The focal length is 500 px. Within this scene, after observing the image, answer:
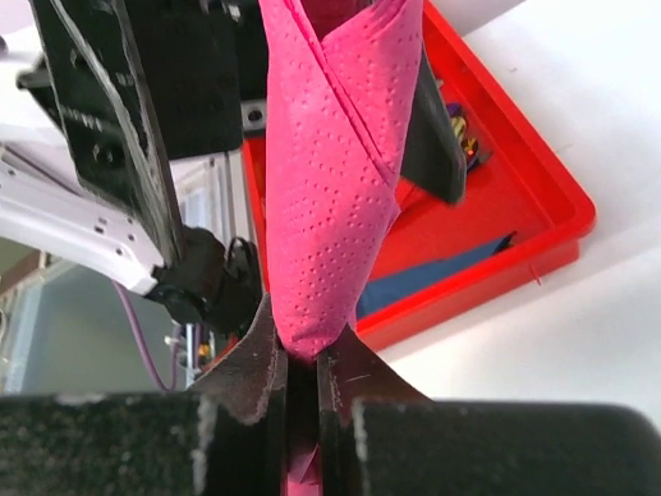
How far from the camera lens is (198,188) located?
2.584ft

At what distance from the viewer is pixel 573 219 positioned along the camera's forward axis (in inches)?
15.31

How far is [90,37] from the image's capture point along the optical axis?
13.3 centimetres

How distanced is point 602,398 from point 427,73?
34.4 cm

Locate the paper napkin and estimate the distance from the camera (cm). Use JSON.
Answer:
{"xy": [331, 192], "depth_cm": 9.1}

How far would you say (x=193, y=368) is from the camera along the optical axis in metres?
0.601

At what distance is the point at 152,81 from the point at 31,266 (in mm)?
929

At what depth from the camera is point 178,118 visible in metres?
0.177

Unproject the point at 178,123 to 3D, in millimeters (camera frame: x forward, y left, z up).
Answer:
(177, 55, 45)

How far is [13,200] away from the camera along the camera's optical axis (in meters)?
0.420

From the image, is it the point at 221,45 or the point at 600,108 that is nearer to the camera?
the point at 221,45

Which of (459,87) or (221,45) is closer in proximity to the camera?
(221,45)

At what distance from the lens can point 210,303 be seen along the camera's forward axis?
0.519 metres

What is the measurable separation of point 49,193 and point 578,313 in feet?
1.558

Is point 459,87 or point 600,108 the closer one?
point 600,108

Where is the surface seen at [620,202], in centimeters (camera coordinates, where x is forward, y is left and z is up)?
(45.7, -26.1, 4.1)

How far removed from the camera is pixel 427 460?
3.2cm

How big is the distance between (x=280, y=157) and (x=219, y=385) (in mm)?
42
